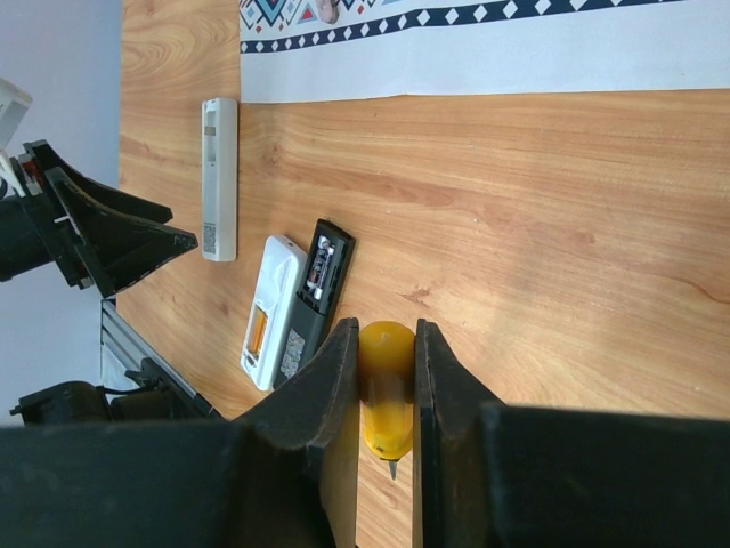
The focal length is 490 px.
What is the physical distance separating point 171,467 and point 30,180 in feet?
1.30

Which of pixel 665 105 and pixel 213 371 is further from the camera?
pixel 213 371

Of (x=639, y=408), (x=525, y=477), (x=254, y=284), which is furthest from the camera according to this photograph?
(x=254, y=284)

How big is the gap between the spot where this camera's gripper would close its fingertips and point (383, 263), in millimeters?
180

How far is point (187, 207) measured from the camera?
553mm

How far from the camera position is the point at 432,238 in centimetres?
29.5

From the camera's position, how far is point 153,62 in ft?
1.97

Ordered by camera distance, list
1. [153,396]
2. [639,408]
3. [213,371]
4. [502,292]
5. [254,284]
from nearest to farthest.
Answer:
[639,408] → [502,292] → [254,284] → [213,371] → [153,396]

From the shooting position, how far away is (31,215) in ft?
1.16

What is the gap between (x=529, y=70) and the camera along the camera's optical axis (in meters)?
0.24

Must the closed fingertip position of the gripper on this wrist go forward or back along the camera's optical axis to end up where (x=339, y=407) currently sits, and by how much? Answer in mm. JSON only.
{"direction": "back", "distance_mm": 66}

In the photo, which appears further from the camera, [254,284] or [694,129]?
[254,284]

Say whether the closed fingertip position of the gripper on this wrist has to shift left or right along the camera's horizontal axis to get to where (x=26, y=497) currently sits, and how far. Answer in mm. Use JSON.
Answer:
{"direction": "left", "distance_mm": 22}

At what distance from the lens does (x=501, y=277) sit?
261mm

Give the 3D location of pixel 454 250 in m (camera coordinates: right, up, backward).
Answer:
(0.052, 0.014, -0.284)

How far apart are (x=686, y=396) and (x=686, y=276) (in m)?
0.05

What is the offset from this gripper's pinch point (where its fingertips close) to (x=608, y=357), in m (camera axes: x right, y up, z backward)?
(0.113, -0.022, -0.072)

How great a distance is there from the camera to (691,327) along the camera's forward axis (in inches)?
7.71

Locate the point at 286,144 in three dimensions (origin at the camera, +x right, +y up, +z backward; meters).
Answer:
(-0.063, 0.106, -0.402)

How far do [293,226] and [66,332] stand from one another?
22.99 inches

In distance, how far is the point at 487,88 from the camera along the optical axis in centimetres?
25.8

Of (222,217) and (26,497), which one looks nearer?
(26,497)

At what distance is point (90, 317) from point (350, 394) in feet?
2.77

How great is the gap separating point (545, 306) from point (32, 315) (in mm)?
783

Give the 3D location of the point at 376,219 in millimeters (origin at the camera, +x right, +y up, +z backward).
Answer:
(8, 36, -330)

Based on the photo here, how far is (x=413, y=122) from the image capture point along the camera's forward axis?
0.985 ft
